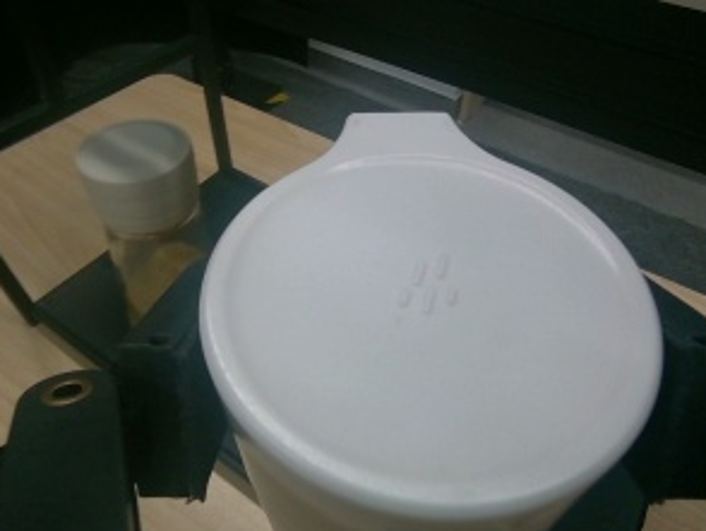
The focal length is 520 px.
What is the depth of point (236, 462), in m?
0.328
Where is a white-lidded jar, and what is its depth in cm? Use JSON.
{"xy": [431, 311], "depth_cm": 7.0}
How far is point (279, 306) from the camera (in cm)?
7.0
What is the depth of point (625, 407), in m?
0.061
